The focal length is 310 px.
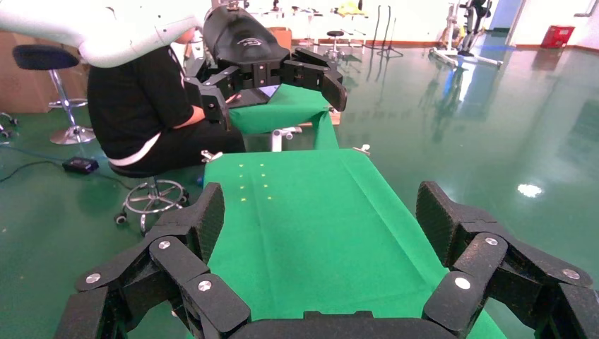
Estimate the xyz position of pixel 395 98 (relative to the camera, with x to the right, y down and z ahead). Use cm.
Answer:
(97.2, -76.8, 316.9)

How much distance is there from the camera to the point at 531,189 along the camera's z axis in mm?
1901

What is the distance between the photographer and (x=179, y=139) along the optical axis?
1.28 m

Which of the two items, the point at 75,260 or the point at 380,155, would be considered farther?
the point at 380,155

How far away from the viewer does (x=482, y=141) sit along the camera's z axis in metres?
2.42

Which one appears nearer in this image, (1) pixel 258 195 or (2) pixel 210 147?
(1) pixel 258 195

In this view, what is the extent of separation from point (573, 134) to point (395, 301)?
285.9 centimetres

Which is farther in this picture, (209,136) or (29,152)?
(29,152)

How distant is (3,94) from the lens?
99.28 inches

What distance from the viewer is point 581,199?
1822mm

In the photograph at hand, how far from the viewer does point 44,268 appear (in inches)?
50.59

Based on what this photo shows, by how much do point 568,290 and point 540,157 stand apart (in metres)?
2.71

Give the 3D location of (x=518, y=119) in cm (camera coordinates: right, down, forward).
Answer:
(197.5, -49.1, 277.5)

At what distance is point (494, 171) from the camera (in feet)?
6.79

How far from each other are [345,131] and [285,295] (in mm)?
2070

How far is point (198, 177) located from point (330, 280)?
1.34 meters

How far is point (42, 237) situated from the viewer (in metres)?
1.43

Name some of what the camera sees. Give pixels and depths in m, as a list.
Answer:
- seated person [141,106]: 1.171 m
